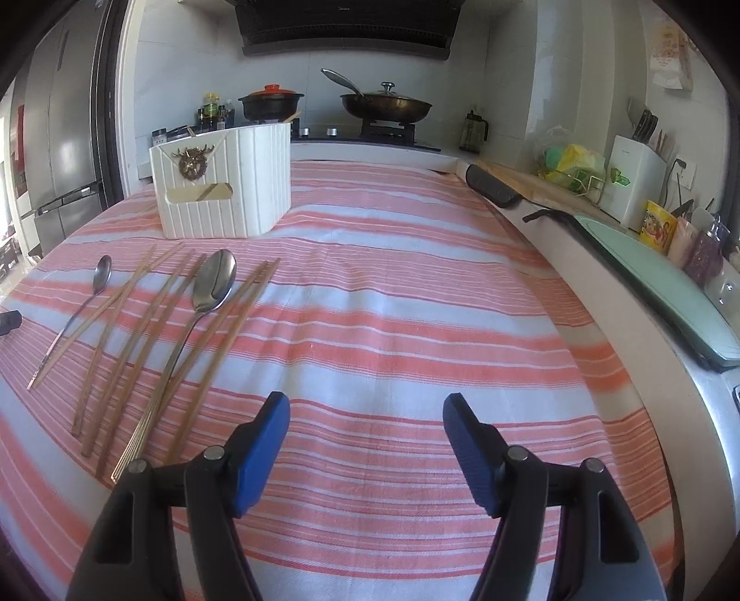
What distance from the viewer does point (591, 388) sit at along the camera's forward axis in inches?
6.12

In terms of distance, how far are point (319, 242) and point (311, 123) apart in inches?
44.57

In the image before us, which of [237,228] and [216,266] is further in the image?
[237,228]

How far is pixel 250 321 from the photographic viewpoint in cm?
19.1

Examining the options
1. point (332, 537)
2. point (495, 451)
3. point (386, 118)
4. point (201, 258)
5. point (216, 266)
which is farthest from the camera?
point (386, 118)

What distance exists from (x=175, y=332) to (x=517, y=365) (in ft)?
0.797

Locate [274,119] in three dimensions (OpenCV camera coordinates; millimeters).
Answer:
(-324, -720, 798)

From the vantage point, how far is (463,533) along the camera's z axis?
0.307 ft

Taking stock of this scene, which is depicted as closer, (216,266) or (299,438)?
(299,438)

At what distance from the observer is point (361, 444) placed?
0.422ft

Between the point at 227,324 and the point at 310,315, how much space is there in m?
0.061

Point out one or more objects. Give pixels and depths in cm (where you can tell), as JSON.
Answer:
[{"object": "cream ribbed utensil holder", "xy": [227, 185], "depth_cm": 24.8}, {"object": "small spoon", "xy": [98, 286]}, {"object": "lidded wok", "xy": [386, 105], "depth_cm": 70.0}, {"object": "orange lid", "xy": [271, 89], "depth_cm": 72.6}, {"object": "larger spoon", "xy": [210, 289], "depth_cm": 19.6}]

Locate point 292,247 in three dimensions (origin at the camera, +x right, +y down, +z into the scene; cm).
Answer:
(-7.4, -7.4, 27.5)

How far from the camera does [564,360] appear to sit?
177mm

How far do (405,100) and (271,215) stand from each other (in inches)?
28.82

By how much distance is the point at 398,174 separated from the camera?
58.4cm

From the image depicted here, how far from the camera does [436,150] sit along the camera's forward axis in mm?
715

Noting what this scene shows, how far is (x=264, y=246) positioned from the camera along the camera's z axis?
275 mm
